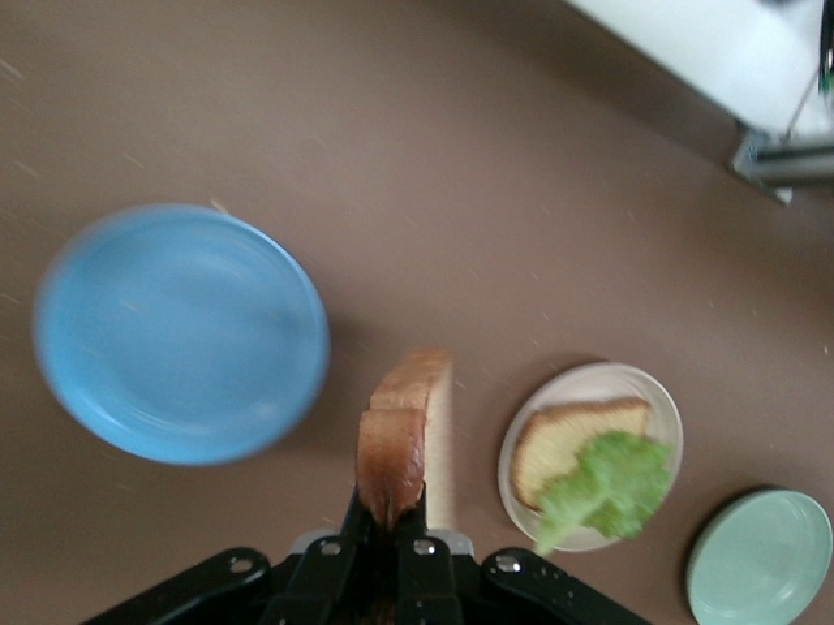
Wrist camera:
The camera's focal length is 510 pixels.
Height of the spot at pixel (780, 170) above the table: 1.5 inches
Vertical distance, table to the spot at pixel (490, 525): 0.0 inches
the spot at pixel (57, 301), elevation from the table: 0.9 inches
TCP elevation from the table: 11.1 inches
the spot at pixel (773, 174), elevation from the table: 1.2 inches
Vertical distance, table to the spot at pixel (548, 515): 2.0 inches
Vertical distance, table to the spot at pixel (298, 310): 0.7 inches
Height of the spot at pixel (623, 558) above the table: 0.0 inches
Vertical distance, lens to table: 16.8 inches
